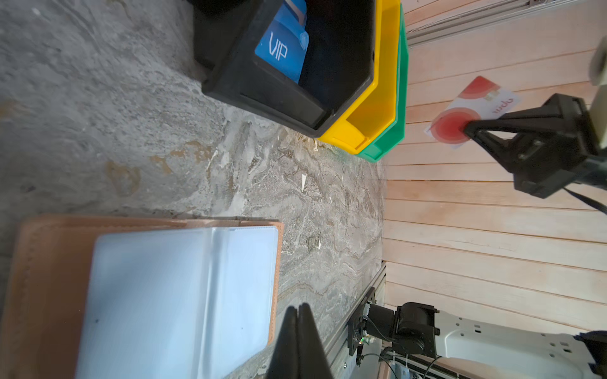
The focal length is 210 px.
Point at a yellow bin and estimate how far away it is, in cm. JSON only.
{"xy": [370, 115], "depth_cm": 28.6}
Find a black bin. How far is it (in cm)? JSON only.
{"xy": [243, 82], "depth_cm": 11.2}
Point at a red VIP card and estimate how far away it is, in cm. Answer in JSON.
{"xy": [483, 101], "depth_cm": 24.5}
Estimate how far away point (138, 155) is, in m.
0.107
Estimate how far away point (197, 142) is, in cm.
13.3
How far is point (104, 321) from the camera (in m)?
0.098
